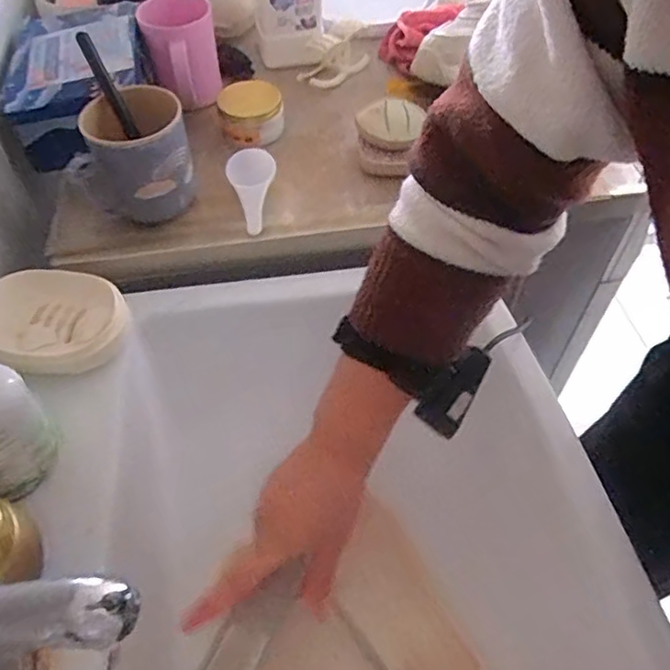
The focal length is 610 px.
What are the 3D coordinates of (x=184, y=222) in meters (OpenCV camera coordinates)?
(-0.142, -0.108, 0.569)

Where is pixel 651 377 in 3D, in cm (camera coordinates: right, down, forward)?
(28.1, 3.5, 55.7)

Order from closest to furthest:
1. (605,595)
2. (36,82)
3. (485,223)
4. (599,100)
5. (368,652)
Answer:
(599,100) < (485,223) < (605,595) < (368,652) < (36,82)

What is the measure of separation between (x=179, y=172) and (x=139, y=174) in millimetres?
35

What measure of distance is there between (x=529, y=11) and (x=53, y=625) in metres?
0.354

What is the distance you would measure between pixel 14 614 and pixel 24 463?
155mm

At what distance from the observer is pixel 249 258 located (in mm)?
571

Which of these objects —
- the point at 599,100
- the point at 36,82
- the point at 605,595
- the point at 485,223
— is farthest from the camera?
the point at 36,82

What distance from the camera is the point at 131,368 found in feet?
1.696

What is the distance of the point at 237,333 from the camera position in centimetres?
55.9

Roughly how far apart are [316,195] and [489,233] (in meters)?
0.255

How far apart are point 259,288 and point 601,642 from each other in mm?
374

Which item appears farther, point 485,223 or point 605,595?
point 605,595

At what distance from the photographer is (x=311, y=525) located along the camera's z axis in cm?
45.3

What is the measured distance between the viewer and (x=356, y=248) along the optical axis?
23.18 inches

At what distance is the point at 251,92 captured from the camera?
62.5 centimetres

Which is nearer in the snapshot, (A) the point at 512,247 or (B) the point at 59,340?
(A) the point at 512,247

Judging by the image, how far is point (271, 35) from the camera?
0.689 meters

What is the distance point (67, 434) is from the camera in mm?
482

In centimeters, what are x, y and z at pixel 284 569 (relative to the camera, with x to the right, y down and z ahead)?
(-3.7, 16.5, 45.6)

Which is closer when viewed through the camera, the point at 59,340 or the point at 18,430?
the point at 18,430

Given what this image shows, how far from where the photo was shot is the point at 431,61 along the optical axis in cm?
62.3

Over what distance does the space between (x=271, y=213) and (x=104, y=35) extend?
0.265 metres
